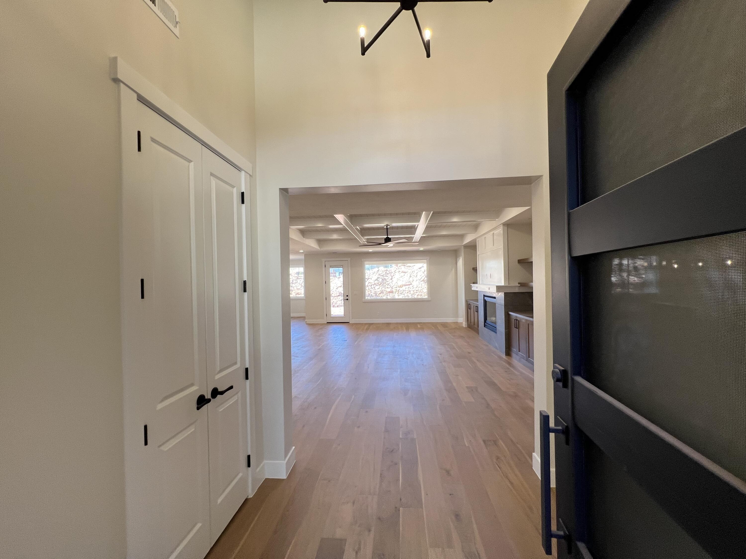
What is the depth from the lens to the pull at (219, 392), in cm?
181.5
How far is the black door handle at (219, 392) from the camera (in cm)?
181.5
